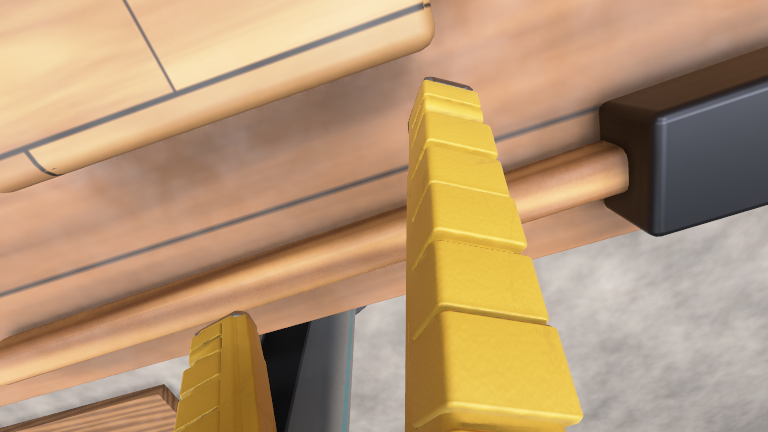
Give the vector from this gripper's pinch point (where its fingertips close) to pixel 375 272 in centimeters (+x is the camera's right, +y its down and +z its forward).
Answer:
(-0.8, 1.6, 11.4)

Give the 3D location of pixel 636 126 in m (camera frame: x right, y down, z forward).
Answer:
(0.132, -0.047, 0.175)

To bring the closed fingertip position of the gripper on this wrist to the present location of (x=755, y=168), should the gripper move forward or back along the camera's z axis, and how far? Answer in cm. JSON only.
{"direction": "forward", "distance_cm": 3.5}

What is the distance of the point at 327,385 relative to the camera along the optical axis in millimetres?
663

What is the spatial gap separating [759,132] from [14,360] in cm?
47.4

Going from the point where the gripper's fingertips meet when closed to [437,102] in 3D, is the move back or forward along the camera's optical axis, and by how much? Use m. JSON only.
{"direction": "back", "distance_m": 0.053}

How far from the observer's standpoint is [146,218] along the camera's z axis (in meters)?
0.226

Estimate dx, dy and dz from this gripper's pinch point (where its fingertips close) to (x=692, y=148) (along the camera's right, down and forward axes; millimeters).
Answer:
(153, -60, 29)

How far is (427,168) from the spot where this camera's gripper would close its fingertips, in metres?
0.081

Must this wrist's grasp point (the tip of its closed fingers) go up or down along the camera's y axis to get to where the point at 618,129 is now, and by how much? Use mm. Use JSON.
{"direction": "up", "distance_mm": 76}

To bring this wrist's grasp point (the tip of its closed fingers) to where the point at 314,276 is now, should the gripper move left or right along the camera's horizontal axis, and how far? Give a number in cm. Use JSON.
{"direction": "left", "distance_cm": 4.6}

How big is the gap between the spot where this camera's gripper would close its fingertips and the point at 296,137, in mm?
116

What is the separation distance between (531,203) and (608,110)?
6.9 centimetres

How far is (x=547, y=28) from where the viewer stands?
187mm

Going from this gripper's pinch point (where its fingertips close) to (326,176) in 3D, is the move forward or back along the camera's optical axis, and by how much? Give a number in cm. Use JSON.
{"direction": "forward", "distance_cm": 8.0}

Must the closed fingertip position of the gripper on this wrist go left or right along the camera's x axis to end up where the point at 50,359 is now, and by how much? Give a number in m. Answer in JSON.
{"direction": "left", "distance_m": 0.237}

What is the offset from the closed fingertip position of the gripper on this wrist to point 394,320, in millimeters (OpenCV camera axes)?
(42, 404, 1243)

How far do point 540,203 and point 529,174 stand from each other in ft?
0.061

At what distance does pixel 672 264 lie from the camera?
1.316m

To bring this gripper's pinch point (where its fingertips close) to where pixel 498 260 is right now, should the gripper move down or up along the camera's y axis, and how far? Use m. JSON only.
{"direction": "up", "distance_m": 0.020}
